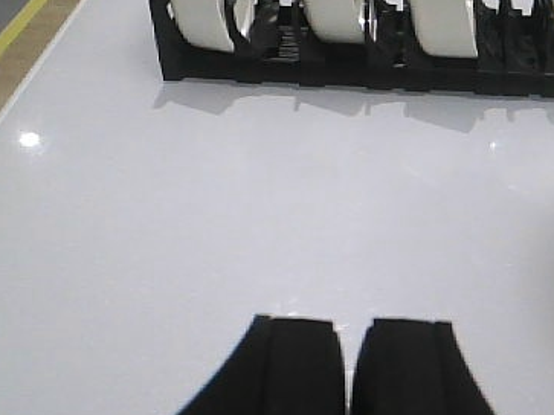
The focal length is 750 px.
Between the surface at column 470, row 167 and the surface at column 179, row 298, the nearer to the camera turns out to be the surface at column 179, row 298.
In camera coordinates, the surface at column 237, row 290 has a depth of 495 mm.
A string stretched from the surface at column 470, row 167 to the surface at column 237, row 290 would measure 212 mm.
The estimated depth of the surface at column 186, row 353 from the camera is 461 mm.
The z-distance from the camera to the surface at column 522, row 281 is 484 mm.
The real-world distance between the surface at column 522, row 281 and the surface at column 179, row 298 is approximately 226 mm.
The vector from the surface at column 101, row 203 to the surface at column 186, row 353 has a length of 160 mm.
